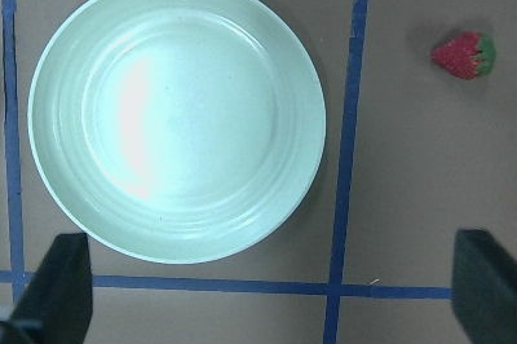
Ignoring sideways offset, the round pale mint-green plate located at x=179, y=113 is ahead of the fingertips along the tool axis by 10.2 inches.
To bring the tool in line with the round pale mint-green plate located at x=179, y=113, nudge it left.
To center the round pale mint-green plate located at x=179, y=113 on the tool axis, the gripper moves 2.0 inches to the left and 1.0 inches down.
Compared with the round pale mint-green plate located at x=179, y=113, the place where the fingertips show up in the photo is lower.
